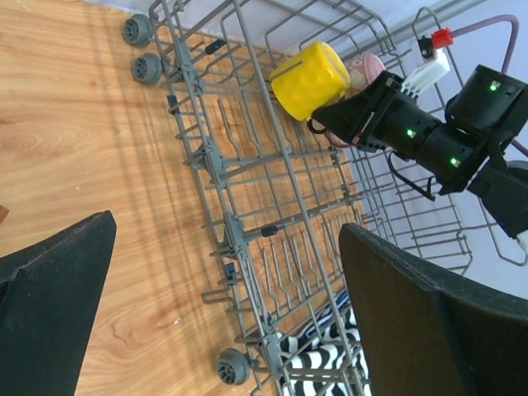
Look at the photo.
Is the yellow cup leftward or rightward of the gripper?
right
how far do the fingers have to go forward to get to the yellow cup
about 358 mm
